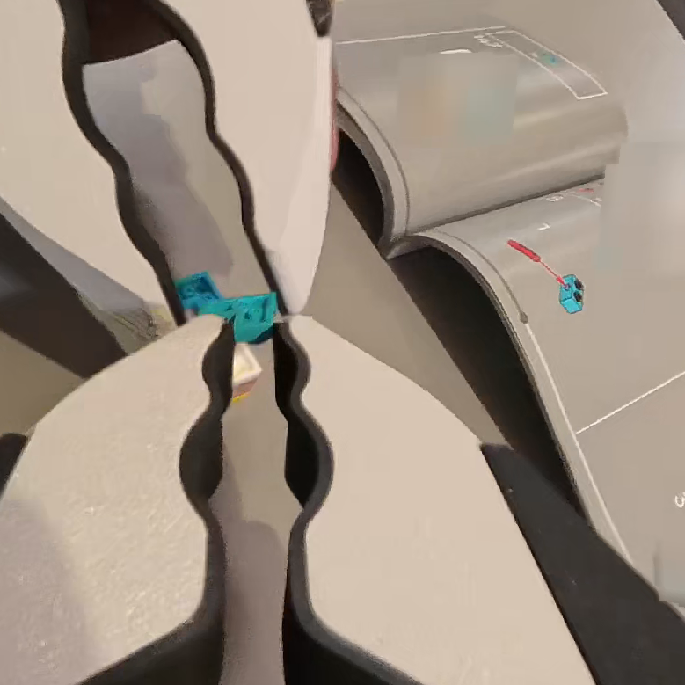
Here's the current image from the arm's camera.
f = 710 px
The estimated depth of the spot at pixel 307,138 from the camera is 13.8 centimeters.
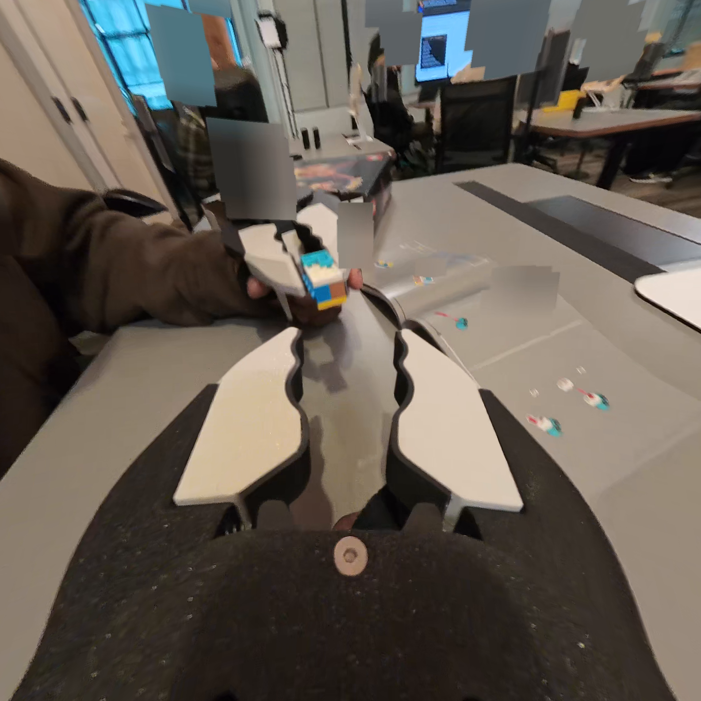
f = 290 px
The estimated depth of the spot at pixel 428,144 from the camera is 387.7 centimeters.
